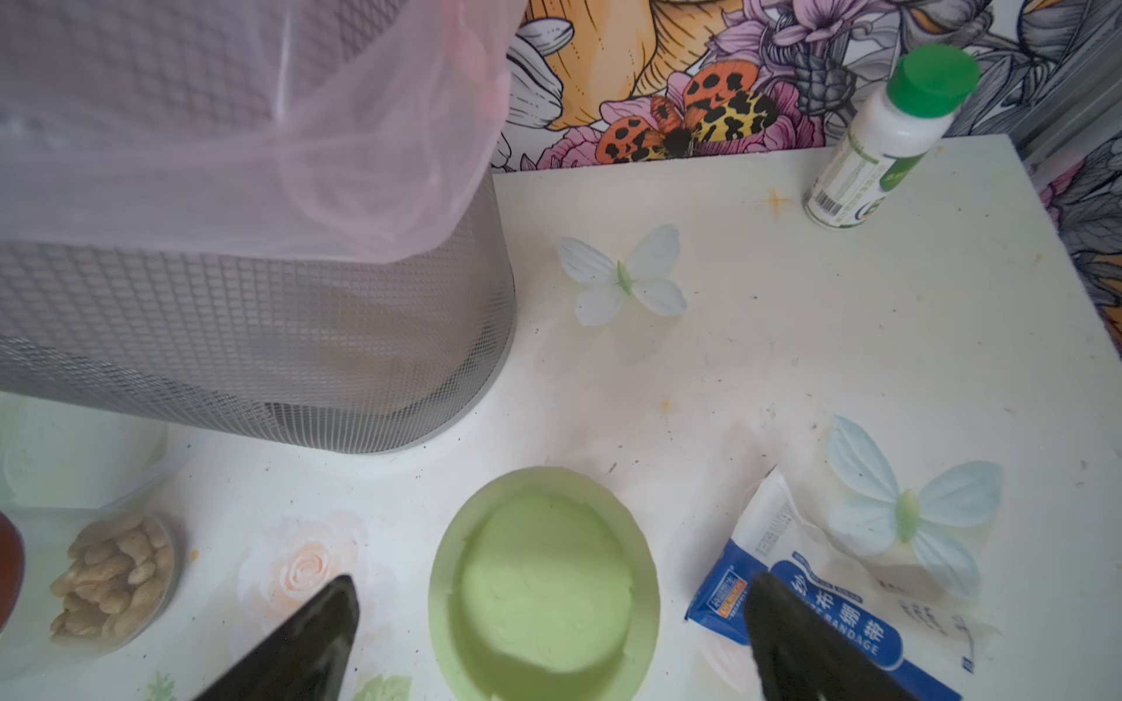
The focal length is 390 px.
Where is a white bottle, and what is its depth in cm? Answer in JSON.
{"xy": [901, 122], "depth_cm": 24.4}
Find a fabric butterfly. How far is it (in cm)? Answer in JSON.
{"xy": [722, 110], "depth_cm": 33.7}
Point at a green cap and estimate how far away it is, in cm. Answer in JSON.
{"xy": [937, 74], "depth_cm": 22.9}
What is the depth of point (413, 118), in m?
0.10
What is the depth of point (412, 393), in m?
0.28
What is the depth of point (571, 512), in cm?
14.2
